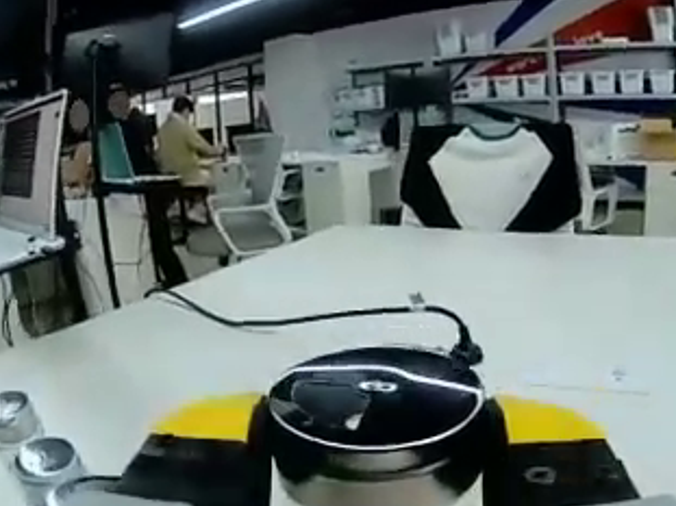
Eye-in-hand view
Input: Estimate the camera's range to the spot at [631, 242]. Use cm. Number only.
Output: 80.7
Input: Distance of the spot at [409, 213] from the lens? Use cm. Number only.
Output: 119.7
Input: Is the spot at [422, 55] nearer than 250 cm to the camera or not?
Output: nope
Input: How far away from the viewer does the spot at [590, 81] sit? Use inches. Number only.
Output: 156.7
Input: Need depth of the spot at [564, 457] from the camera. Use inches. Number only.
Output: 2.9
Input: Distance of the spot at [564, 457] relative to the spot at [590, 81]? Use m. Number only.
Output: 5.003
